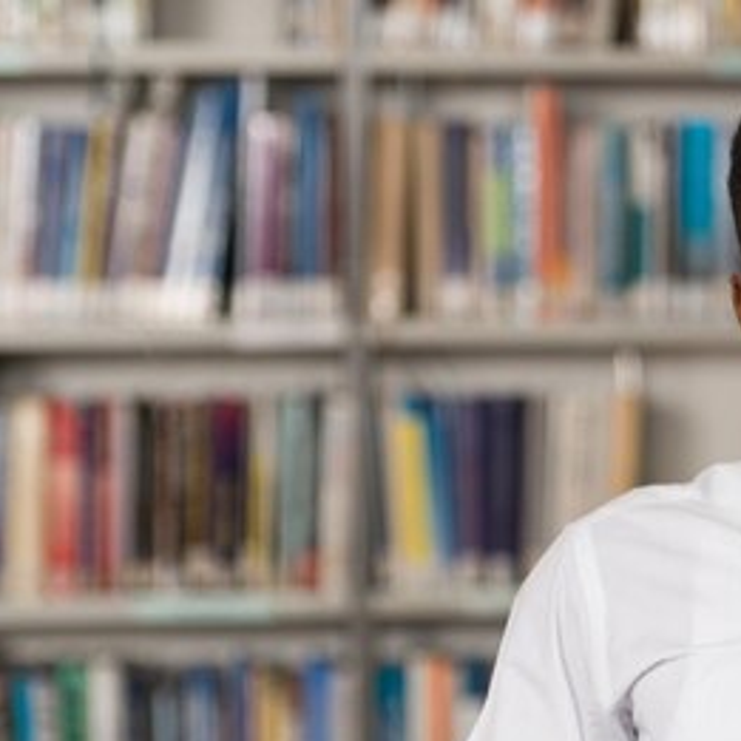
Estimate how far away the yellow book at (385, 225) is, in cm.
355.9
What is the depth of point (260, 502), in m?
3.60
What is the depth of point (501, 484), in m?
3.61
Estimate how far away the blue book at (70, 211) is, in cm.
354.3
